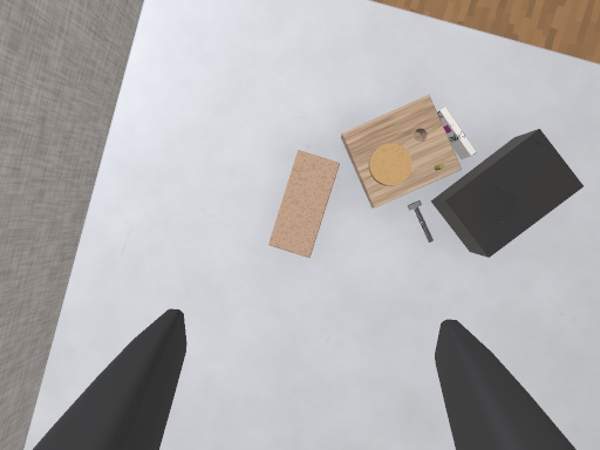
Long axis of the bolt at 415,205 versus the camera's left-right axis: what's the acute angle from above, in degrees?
65
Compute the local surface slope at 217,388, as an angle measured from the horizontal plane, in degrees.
0
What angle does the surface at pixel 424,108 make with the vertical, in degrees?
90
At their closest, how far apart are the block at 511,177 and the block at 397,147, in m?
0.01
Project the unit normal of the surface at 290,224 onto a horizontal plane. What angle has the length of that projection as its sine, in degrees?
0
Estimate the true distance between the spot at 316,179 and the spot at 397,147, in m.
0.08
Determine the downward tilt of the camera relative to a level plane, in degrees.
87
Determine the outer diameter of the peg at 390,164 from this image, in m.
0.04
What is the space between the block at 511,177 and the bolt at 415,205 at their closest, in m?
0.01
